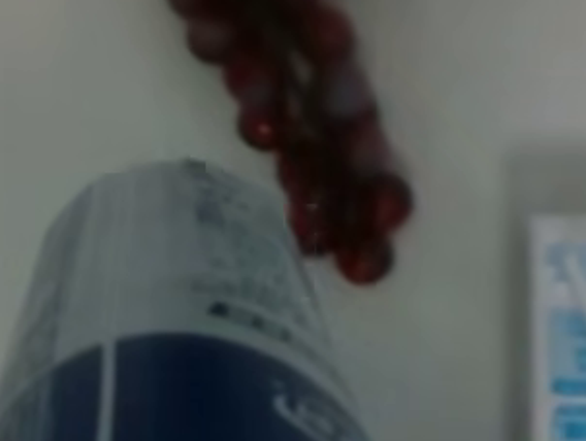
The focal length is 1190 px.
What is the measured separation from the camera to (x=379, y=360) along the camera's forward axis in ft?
1.255

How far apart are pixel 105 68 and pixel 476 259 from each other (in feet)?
0.480

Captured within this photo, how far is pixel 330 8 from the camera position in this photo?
374 mm

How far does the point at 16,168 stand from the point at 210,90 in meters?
0.081

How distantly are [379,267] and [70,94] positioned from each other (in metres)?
0.130

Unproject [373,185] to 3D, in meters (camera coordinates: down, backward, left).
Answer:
(-0.011, -0.367, -0.025)

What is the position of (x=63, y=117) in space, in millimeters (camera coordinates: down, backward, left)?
(-36, -424, 82)

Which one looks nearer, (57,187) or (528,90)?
(528,90)

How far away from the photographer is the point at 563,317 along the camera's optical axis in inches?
12.80

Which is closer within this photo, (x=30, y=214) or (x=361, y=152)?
(x=361, y=152)

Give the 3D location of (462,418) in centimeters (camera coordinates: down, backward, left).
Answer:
(6.2, -37.2, -5.3)

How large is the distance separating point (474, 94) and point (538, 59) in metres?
0.022

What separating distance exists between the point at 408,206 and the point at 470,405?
0.213ft

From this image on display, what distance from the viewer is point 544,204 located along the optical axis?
1.203ft

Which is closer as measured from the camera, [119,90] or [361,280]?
[361,280]

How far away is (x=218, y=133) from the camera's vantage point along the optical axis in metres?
0.404

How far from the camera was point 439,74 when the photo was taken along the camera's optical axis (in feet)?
1.244

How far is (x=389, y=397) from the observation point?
1.249ft

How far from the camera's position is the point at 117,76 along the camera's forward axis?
41.7 centimetres

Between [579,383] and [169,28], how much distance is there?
18.4 centimetres

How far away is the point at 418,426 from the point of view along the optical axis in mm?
377
